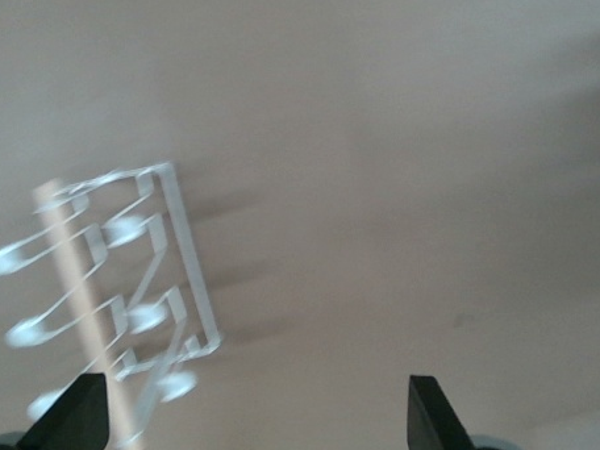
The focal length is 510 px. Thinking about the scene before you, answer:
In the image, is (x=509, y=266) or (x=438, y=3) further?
(x=509, y=266)

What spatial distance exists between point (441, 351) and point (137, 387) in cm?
38.1

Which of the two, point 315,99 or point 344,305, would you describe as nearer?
point 315,99

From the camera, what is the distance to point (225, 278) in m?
0.608

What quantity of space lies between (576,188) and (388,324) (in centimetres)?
28.0

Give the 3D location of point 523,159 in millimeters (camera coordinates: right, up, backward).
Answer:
(264, 77, -605)

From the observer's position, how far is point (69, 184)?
57.3 cm

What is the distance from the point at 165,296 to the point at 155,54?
27.7cm

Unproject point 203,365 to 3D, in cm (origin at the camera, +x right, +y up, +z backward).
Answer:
(-11.9, -17.2, -62.8)

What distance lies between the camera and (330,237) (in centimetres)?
60.7

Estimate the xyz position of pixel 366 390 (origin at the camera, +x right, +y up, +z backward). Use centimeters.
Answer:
(8.4, -20.9, -65.0)

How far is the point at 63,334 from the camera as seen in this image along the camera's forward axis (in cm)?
61.0

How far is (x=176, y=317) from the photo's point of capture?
0.612m

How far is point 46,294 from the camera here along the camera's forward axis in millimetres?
598

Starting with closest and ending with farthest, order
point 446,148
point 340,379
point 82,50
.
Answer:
1. point 82,50
2. point 446,148
3. point 340,379

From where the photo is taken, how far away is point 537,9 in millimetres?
572

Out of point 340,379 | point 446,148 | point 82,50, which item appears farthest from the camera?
point 340,379

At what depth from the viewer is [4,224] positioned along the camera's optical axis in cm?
57.8

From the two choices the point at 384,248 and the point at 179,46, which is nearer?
the point at 179,46

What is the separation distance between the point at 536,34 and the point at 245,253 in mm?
417

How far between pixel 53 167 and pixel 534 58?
0.563 m

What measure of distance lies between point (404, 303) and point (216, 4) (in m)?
0.409

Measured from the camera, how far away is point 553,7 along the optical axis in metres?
0.572
